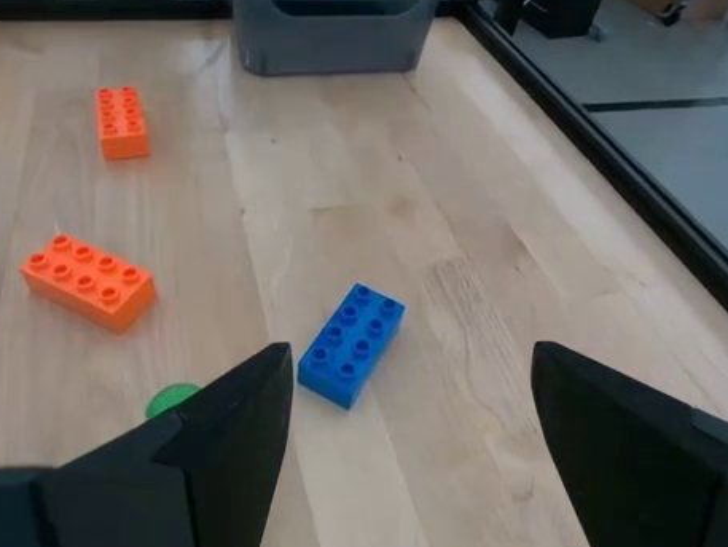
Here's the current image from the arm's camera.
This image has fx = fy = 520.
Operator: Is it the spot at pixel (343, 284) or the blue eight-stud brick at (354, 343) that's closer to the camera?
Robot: blue eight-stud brick at (354, 343)
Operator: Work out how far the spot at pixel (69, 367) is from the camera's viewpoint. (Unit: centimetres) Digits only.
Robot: 25.6
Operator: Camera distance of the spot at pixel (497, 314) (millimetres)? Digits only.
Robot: 314
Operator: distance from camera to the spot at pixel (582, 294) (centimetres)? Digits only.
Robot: 33.5
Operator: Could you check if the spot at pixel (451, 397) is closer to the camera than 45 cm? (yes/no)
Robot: Yes
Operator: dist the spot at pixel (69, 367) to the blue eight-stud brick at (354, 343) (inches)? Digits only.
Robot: 5.7
